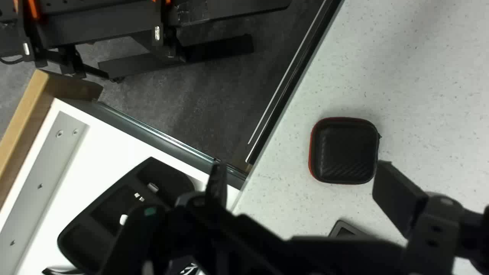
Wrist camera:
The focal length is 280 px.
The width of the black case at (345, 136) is 70 millimetres.
